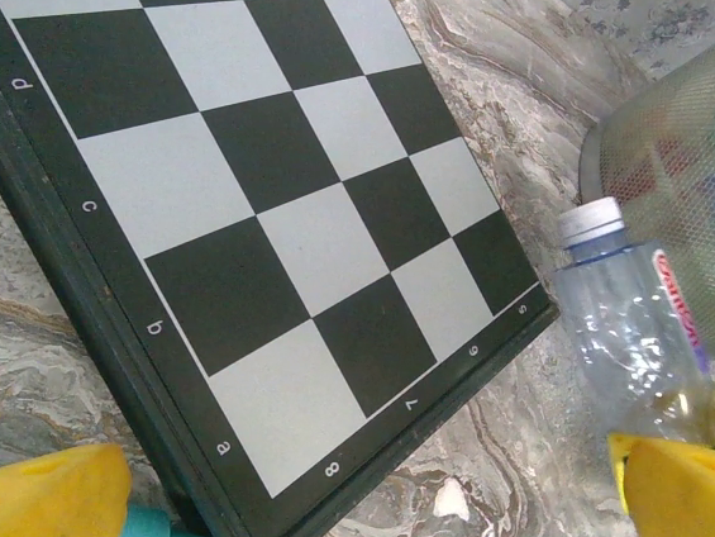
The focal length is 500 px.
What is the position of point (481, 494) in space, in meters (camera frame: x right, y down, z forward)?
(0.060, 0.109, 0.235)

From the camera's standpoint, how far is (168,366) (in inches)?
5.54

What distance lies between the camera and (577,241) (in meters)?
0.279

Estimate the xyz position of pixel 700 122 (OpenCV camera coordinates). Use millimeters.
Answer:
(203, -86, 289)

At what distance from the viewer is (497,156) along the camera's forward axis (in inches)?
12.50

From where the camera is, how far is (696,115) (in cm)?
29.3

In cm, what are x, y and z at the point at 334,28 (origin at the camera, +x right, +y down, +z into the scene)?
(-1.0, -10.3, 21.5)

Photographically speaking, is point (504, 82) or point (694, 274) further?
point (504, 82)

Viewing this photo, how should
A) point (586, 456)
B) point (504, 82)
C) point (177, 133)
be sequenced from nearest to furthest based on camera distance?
point (177, 133) → point (586, 456) → point (504, 82)

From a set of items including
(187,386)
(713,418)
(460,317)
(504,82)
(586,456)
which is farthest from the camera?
(504,82)

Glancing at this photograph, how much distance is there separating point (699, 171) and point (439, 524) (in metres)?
0.246

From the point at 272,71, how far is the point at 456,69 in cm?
17.0

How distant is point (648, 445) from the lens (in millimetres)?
83

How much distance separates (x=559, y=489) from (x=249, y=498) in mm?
194

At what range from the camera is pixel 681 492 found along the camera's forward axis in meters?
0.075

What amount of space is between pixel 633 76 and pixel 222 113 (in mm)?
442

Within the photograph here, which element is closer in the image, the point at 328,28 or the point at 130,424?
the point at 130,424

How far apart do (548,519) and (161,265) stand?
23.1 cm

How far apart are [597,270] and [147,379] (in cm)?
23.6

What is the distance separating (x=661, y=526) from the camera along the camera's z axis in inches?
3.15

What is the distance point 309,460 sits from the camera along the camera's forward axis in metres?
0.154

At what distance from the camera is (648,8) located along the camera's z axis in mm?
467
